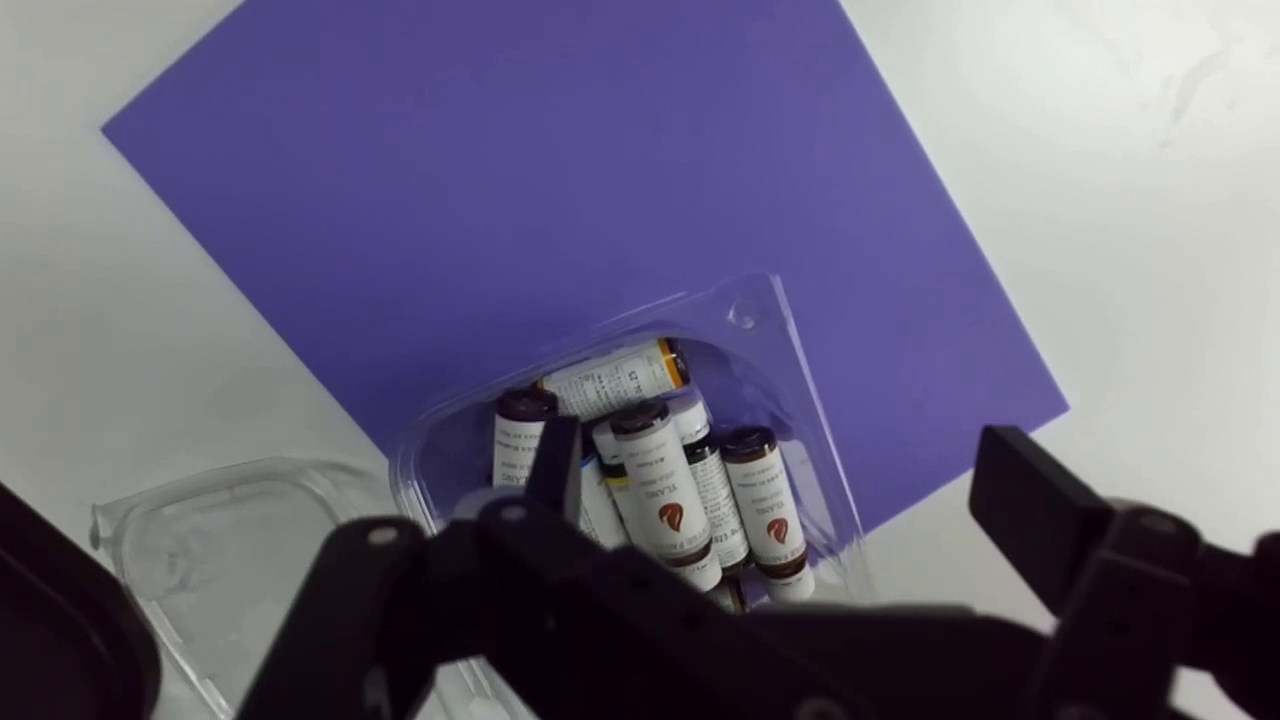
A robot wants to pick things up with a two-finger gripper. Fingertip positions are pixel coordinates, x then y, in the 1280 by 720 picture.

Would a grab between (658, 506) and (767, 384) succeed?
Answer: No

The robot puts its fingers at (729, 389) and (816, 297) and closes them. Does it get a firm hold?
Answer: Yes

